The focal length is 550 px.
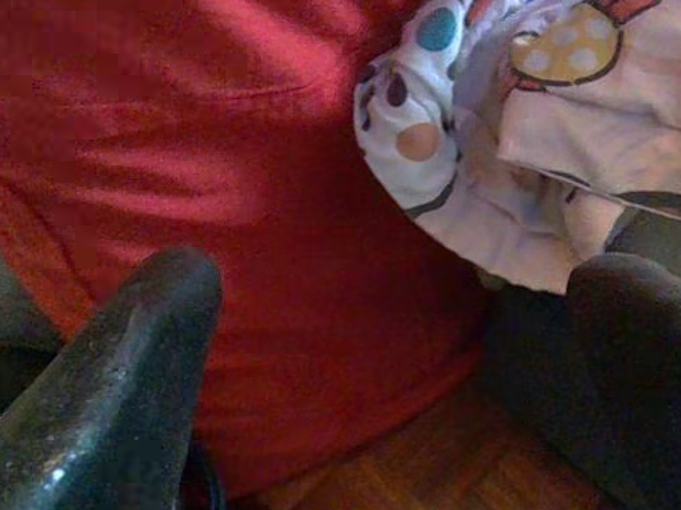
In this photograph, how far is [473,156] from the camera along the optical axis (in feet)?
1.20

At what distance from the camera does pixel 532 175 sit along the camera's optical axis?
35.6 cm

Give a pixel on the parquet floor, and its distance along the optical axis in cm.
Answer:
(464, 502), 57.3 cm

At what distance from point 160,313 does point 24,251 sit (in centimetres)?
27.6

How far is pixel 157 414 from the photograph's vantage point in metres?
0.07

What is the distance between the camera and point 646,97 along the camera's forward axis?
0.920ft

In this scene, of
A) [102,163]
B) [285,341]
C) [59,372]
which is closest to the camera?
[59,372]

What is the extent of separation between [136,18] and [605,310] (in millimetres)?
209

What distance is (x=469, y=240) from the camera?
1.202 ft

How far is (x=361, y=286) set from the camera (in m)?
0.45

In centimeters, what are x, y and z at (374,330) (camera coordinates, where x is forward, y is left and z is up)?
(48.9, -2.9, -6.9)

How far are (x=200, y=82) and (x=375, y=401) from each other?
38.9cm

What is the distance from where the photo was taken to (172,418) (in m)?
0.08

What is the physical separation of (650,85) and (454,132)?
0.379 feet

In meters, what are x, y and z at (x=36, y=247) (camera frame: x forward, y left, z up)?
(0.301, 0.169, 0.004)

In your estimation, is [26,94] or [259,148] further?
[259,148]

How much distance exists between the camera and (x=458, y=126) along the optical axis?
0.35 m

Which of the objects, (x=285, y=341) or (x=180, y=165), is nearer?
(x=180, y=165)
